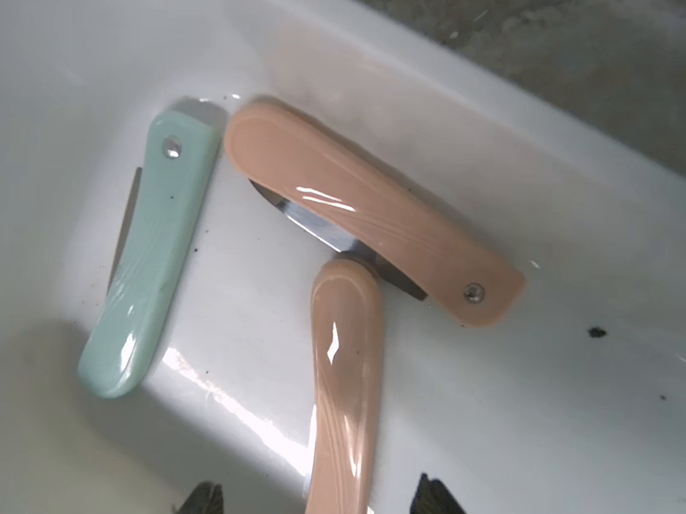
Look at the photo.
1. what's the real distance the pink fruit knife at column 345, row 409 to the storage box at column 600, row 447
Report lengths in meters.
0.08
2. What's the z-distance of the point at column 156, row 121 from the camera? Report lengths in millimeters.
126
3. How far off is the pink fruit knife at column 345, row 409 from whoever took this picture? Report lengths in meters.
0.13
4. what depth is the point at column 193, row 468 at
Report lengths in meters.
0.14
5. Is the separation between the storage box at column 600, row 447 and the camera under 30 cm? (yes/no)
Yes
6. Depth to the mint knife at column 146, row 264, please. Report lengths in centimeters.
13
